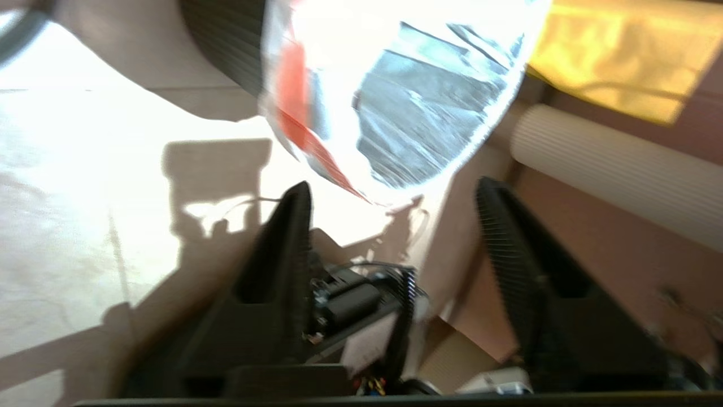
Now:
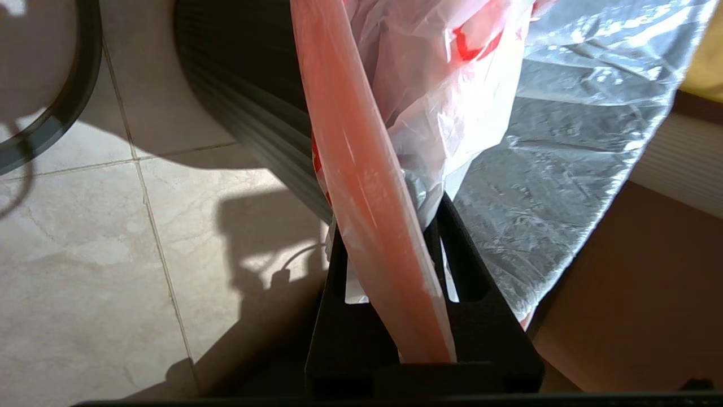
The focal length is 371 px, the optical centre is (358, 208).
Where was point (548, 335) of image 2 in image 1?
[467, 313]
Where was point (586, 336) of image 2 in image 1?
[498, 311]
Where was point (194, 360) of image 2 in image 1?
[131, 305]
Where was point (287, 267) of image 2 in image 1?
[226, 217]
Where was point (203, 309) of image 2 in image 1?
[144, 251]
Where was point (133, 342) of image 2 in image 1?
[71, 278]
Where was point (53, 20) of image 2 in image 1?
out of view
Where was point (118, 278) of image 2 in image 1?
[62, 208]
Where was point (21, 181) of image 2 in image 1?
out of view
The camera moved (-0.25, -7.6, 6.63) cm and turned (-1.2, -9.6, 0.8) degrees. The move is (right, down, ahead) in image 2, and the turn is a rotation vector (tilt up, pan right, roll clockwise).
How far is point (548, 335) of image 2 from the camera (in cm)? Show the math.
Match in image 1: (467, 313)
Lens distortion: small
Without the rotation = (467, 313) rotated by (1.2, 9.6, -0.8) degrees = (539, 309)
Disparity in y = 309 − 335 = -26 px
Pixels from centre = 309 − 208 = 101 px
Depth = (focal length × move down − pixels from centre × move ahead) / disparity = (371 × (-7.6) − 101 × 6.63) / (-26) = (-2819.6 − 669.63) / (-26) = -3489.23 / (-26) = 134.2 cm
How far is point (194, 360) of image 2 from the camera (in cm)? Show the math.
Match in image 1: (131, 305)
Lens distortion: small
Without the rotation = (131, 305) rotated by (1.2, 9.6, -0.8) degrees = (211, 292)
Disparity in y = 292 − 360 = -68 px
Pixels from centre = 292 − 208 = 84 px
Depth = (focal length × move down − pixels from centre × move ahead) / disparity = (371 × (-7.6) − 84 × 6.63) / (-68) = (-2819.6 − 556.92) / (-68) = -3376.52 / (-68) = 49.7 cm
